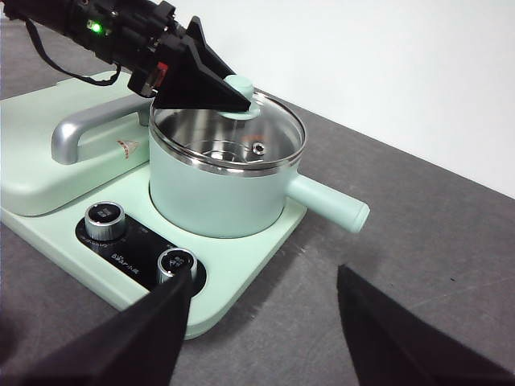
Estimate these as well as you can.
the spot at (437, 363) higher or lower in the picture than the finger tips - lower
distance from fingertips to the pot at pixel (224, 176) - 20.6 centimetres
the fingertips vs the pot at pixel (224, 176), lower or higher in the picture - lower
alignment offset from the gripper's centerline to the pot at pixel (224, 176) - 3.6 centimetres to the left and 3.1 centimetres down
